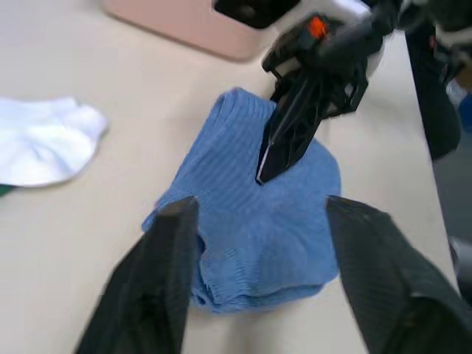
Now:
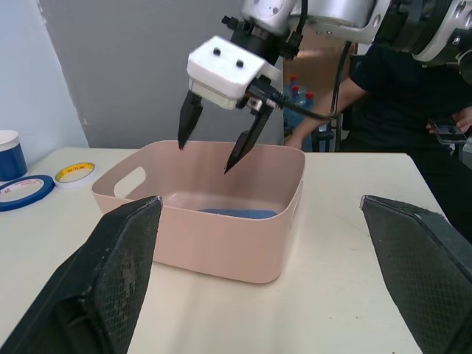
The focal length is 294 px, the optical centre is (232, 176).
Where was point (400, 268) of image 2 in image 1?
on the gripper
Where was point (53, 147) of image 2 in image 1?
out of view
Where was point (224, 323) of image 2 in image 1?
[188, 64]
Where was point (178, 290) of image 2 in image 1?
[150, 38]
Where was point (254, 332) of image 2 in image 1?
[213, 73]
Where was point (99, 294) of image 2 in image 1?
on the gripper
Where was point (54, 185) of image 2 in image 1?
out of view
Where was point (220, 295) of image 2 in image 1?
[189, 49]
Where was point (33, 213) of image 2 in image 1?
out of view
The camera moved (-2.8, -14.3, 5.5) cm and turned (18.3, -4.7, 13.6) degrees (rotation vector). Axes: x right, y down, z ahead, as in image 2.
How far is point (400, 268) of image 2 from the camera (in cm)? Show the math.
Same point in image 1: it moves with the camera, so can't triangulate
Depth by eye ≈ 7.9 cm
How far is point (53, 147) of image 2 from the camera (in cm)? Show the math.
Same point in image 1: out of view, so can't triangulate
Depth by eye ≈ 72.5 cm
